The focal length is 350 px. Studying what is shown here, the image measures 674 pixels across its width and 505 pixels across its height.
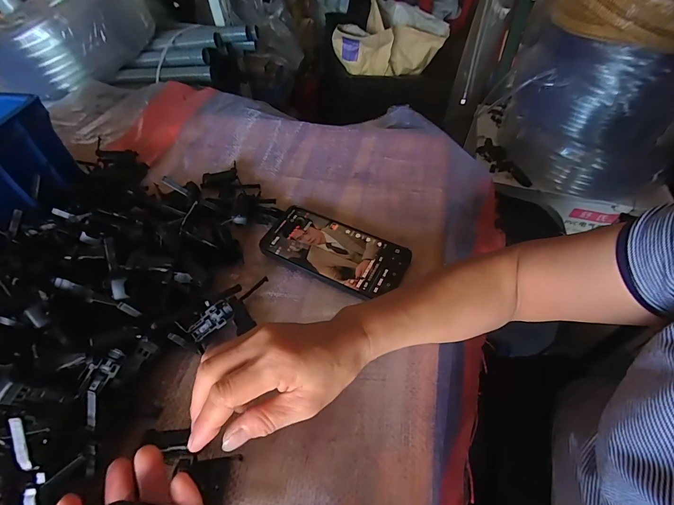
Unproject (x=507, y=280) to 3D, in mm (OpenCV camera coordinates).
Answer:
(153, 25, 312)

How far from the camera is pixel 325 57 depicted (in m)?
1.384

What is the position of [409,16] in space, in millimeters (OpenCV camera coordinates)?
(229, -745, 1099)

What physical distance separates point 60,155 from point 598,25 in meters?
0.880

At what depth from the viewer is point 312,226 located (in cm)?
42.1

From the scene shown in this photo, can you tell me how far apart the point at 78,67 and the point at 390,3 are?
2.870 ft

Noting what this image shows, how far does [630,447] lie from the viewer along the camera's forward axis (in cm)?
21.1

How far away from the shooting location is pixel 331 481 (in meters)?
0.270

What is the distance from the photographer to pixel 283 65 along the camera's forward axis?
113.2 centimetres

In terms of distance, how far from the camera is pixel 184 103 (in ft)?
2.109

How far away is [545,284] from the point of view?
297 millimetres

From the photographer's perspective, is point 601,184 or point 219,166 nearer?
point 219,166

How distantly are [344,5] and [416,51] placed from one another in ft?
1.906

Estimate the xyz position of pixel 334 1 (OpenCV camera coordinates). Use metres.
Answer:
(-0.011, -1.042, 1.447)

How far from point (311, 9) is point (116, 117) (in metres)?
1.021

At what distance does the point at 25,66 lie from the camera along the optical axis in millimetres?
681

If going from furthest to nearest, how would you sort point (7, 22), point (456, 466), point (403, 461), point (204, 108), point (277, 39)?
point (277, 39) > point (7, 22) > point (204, 108) > point (456, 466) > point (403, 461)

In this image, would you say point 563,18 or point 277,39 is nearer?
point 563,18

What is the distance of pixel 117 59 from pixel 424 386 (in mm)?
864

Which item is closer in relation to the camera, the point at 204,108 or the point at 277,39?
the point at 204,108

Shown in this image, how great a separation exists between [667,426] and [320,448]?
227 mm

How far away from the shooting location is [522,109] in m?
0.810

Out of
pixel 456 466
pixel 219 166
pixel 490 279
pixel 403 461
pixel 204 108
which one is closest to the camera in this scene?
pixel 403 461
